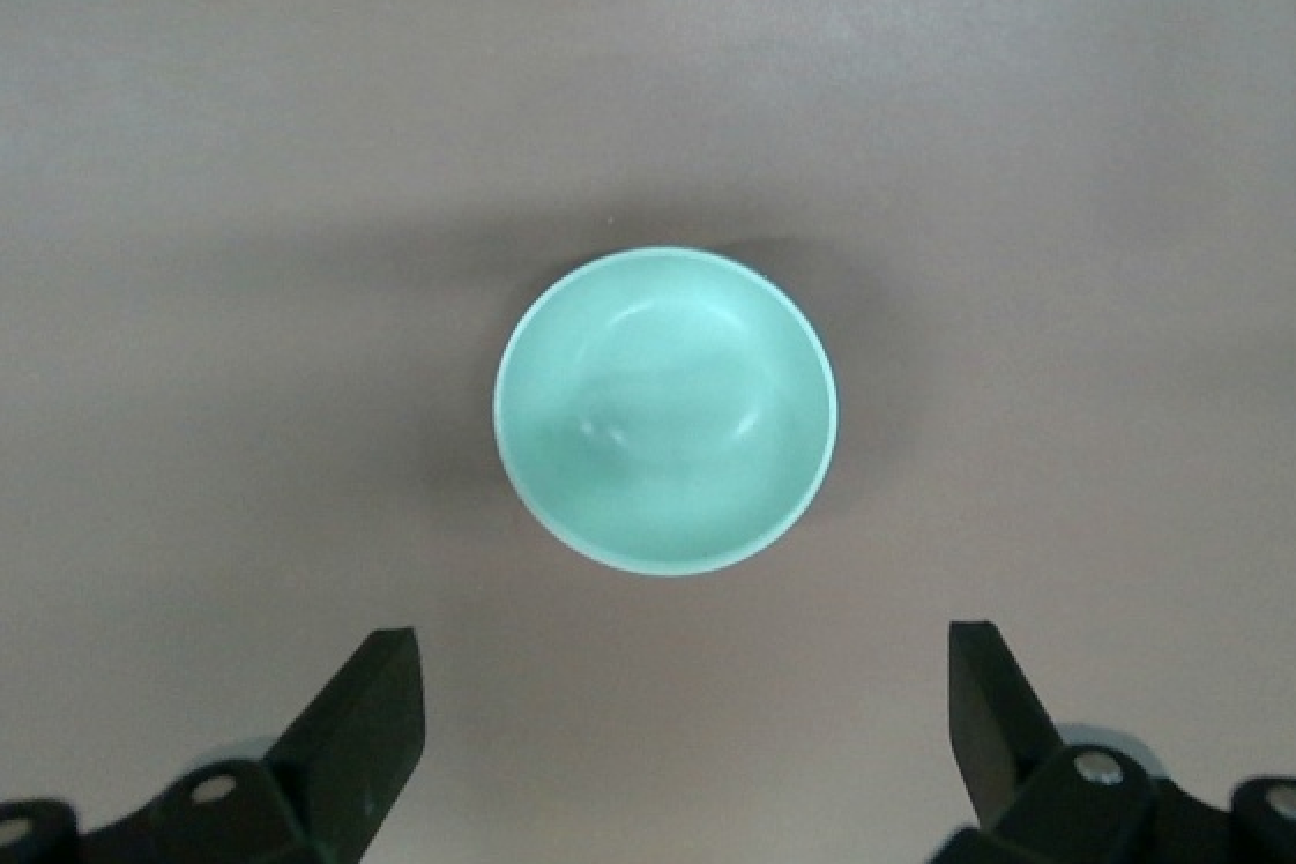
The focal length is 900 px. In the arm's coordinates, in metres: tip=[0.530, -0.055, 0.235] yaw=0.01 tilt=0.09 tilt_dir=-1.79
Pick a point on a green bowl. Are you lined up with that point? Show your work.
Green bowl: pixel (664, 393)
Spot straight below the gripper: (725, 347)
Offset right in the picture ≈ -0.026 m
Offset up in the picture ≈ -0.021 m
Picture right, in the arm's axes = (cos(yaw), sin(yaw)) = (cos(0.01), sin(0.01)) = (1.000, 0.010)
Picture up, in the arm's axes = (-sin(yaw), cos(yaw)) = (-0.010, 1.000)
Move = offset right × picture right + offset up × picture up = -0.026 × (1.000, 0.010) + (-0.021) × (-0.010, 1.000) = (-0.026, -0.021) m
Goal = tip + move = (0.530, -0.055) + (-0.026, -0.021) = (0.504, -0.076) m
Length of the move = √((-0.026)² + (-0.021)²) = 0.033 m
Lined up (within 0.02 m)? 0.033 ≥ 0.02, so no
